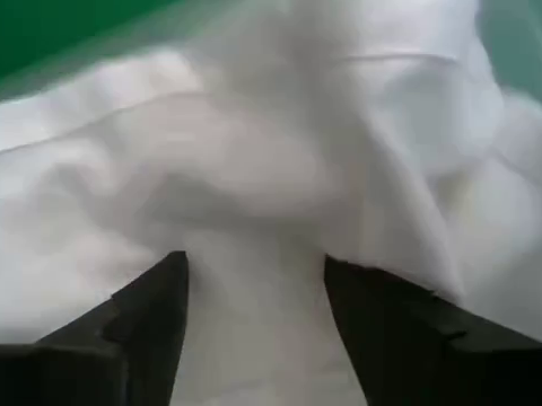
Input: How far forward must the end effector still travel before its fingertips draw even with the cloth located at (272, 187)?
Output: 8 millimeters
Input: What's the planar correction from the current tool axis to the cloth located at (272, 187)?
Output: right by 5 millimeters, then up by 22 millimeters
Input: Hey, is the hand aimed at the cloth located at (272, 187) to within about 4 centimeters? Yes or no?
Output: yes
